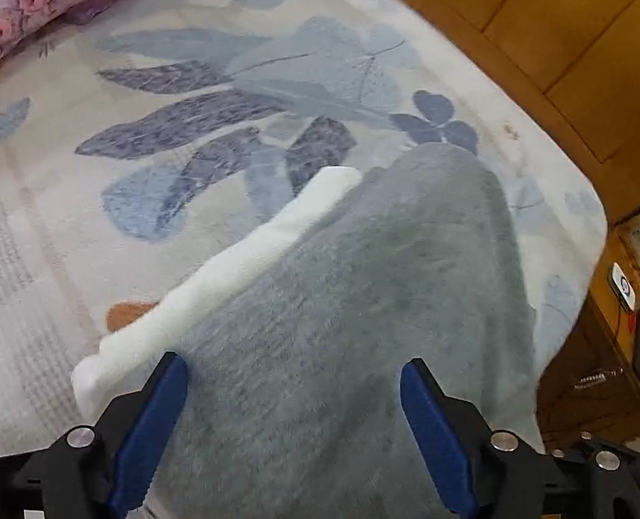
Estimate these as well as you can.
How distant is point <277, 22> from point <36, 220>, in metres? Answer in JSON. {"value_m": 0.475}
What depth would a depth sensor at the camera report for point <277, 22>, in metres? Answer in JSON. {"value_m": 0.544}
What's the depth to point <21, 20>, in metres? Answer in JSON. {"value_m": 0.314}
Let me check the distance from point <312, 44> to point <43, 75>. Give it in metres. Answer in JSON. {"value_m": 0.403}
